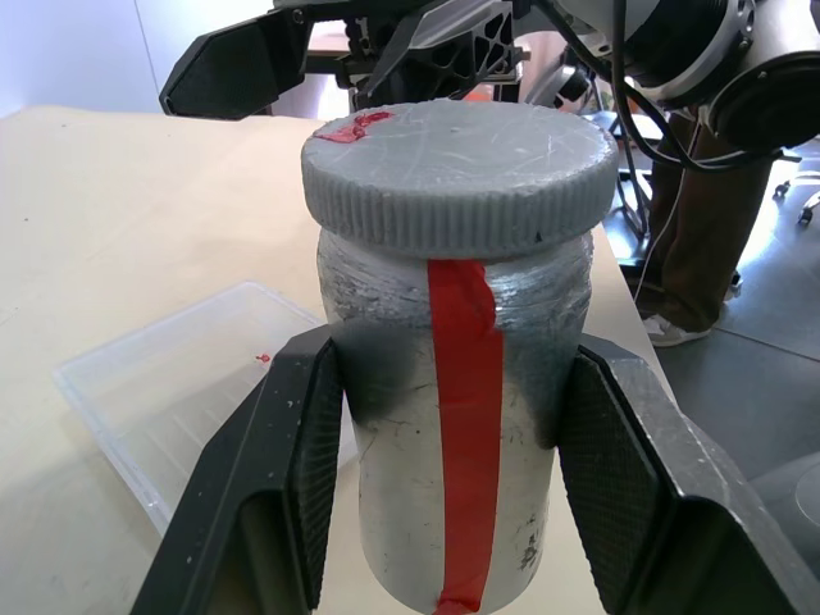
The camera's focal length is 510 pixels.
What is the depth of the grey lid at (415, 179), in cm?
7.1
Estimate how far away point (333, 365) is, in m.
0.086
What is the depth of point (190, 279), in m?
0.366
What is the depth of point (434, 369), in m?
0.072
